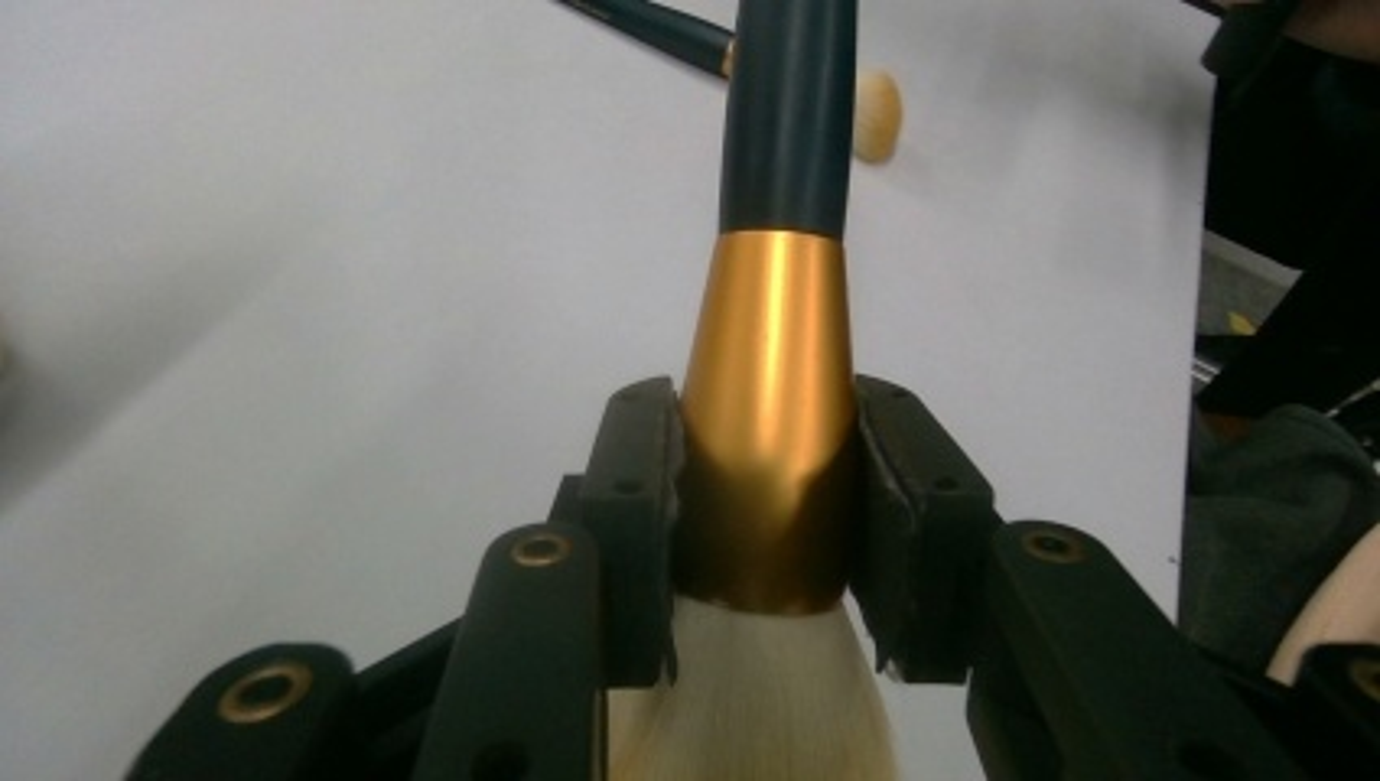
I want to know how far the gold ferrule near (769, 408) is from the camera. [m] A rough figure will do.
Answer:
Approx. 0.07 metres
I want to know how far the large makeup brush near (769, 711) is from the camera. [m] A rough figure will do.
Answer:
Approx. 0.07 metres
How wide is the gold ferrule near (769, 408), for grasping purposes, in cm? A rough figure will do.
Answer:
Approx. 2 centimetres
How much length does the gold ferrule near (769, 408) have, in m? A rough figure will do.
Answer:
Approx. 0.04 metres
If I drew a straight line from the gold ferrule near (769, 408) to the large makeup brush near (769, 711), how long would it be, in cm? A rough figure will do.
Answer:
Approx. 3 centimetres
